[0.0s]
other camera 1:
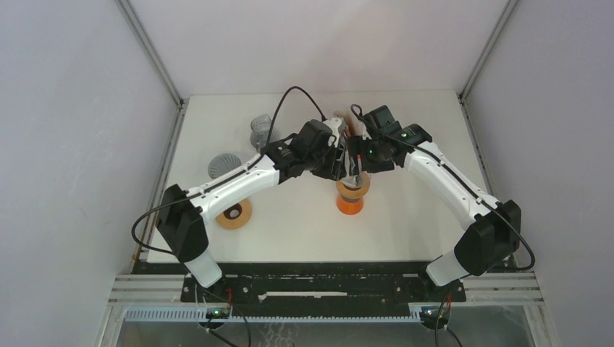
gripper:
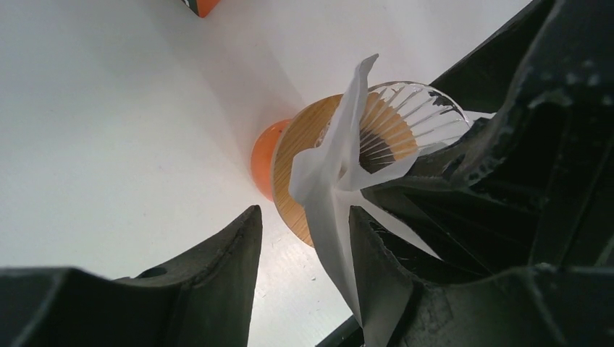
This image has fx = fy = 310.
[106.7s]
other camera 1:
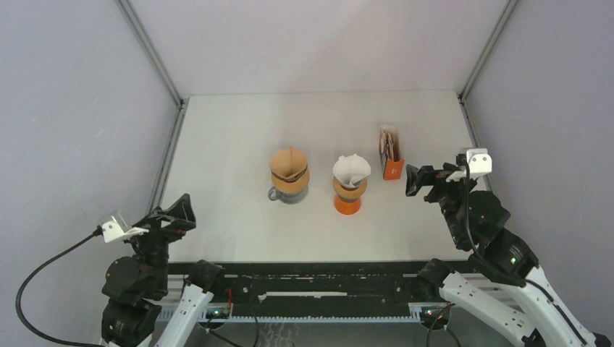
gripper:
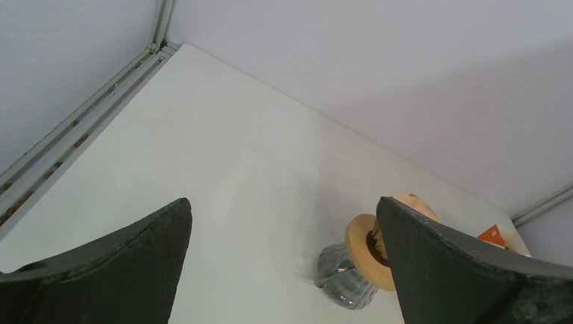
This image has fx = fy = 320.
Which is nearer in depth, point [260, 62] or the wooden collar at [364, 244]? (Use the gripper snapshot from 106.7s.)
When point [260, 62] and the wooden collar at [364, 244] are compared by distance to the camera, the closer is the wooden collar at [364, 244].
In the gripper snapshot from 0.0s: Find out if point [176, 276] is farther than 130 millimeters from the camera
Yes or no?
no
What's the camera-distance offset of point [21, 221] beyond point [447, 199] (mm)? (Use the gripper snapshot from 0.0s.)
Subtracting the depth of point [447, 199] from that of point [21, 221] gives 159 millimeters.
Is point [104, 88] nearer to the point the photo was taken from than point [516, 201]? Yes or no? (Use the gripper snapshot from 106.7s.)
yes
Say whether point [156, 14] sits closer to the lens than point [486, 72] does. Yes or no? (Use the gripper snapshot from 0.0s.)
no
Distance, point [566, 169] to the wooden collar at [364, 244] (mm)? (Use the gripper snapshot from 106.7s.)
As the crow flies, point [566, 169] to the wooden collar at [364, 244] is 809 millimeters.
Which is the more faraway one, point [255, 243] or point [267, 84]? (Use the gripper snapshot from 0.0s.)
Of point [255, 243] and point [267, 84], the one sitting further away is point [267, 84].
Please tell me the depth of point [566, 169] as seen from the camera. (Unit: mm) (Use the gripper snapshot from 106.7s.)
Point [566, 169] appears at a camera distance of 887 millimeters.
